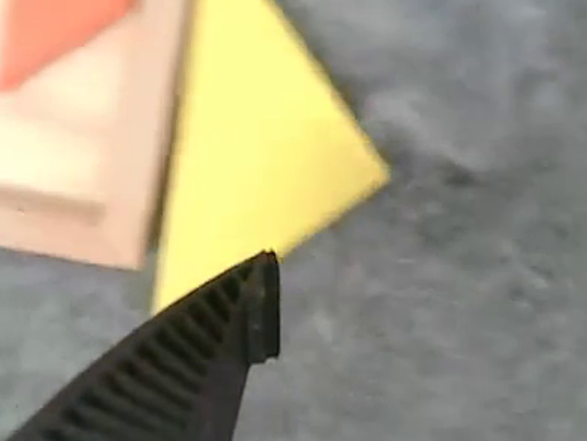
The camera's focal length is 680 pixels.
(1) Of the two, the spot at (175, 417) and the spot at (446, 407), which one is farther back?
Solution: The spot at (446, 407)
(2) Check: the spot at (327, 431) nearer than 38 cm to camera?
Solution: Yes
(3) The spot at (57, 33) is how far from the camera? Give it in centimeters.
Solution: 14.6 cm
